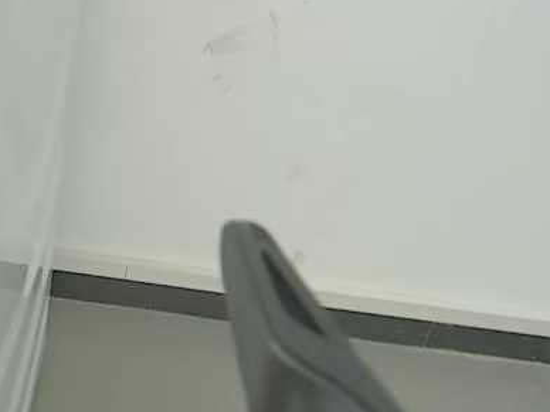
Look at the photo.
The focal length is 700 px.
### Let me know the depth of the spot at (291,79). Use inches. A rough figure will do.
That's 34 in.

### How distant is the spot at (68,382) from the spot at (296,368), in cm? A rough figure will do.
Just about 78 cm.

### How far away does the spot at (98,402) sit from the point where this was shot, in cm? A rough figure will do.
The spot at (98,402) sits about 80 cm away.

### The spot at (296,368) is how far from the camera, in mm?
Roughly 88 mm from the viewpoint.

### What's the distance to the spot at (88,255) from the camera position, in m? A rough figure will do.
Approximately 0.94 m.

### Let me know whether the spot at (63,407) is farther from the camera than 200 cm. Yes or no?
No

